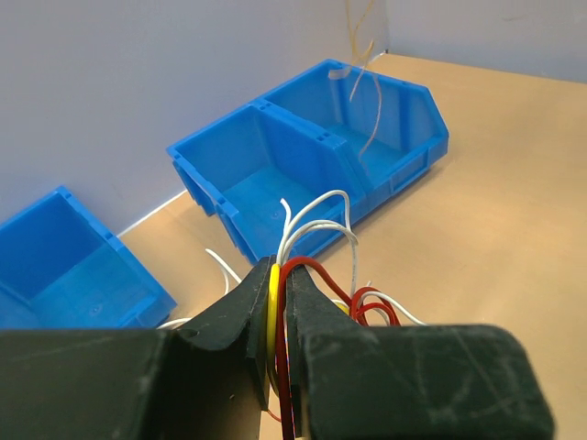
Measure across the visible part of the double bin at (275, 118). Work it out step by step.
Physical size ≈ 35.2 cm
Opposite edges: (208, 215), (429, 92)
Apparent size = √((429 - 208)² + (215 - 92)²) = 253 px
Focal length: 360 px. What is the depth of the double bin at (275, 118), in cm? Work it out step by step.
Distance = focal length · physical size / apparent size = 360 · 35.2 / 253 = 50.1 cm
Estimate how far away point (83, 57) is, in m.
0.446
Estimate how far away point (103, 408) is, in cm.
3.1
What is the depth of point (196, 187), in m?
0.508
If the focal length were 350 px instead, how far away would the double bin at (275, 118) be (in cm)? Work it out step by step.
Distance = focal length · physical size / apparent size = 350 · 35.2 / 253 = 48.7 cm
